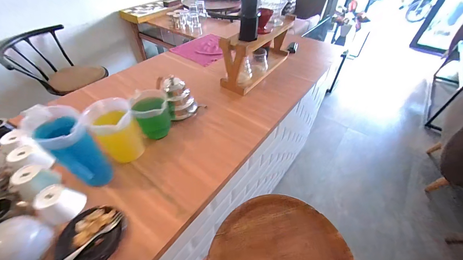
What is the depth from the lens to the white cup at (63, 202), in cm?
49.2
